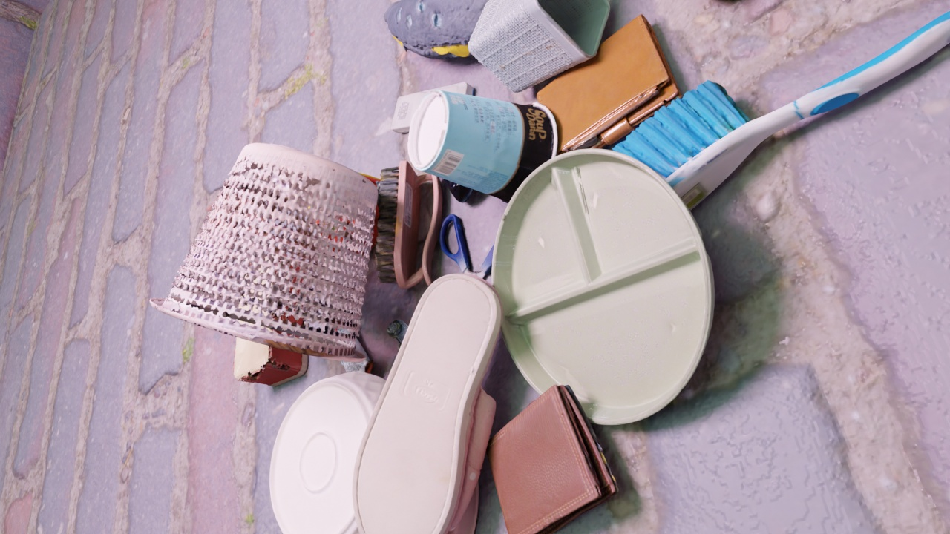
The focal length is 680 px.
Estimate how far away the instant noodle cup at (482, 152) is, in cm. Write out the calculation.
Edges: (407, 146), (558, 146)
Real size ≈ 15.1 cm
Apparent size = 558 − 407 = 151 px
Depth = focal length × real size / apparent size = 680 × 15.1 / 151 = 68.0 cm
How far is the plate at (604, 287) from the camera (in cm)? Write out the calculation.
Edges: (606, 149), (606, 426)
Real size ≈ 23.3 cm
Apparent size = 426 − 149 = 277 px
Depth = focal length × real size / apparent size = 680 × 23.3 / 277 = 57.2 cm
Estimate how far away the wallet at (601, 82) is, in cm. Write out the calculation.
Edges: (558, 151), (670, 67)
Real size ≈ 13.7 cm
Apparent size = √((670 − 558)² + (151 − 67)²) = 140 px
Depth = focal length × real size / apparent size = 680 × 13.7 / 140 = 66.5 cm
